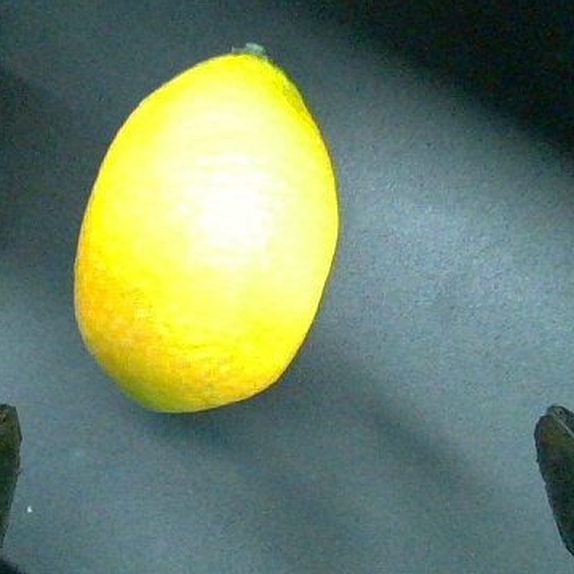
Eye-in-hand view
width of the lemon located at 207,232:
5.4 centimeters
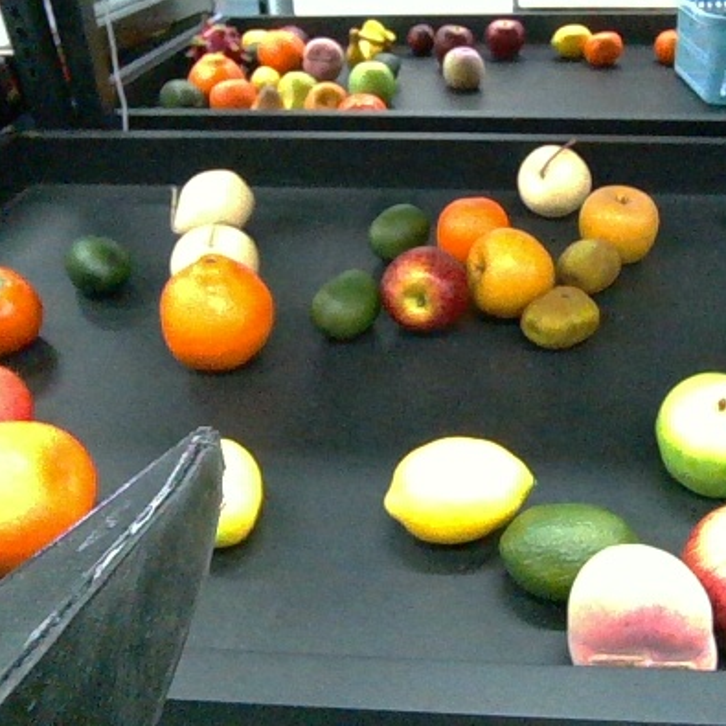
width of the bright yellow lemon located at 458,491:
7.9 centimeters
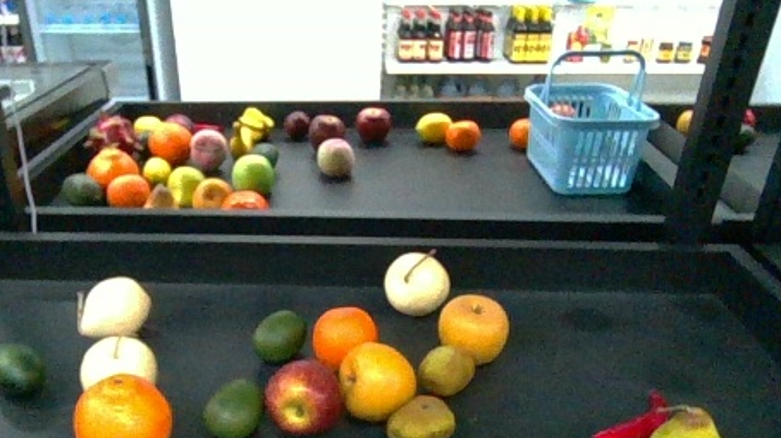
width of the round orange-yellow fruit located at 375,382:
8.1 centimeters
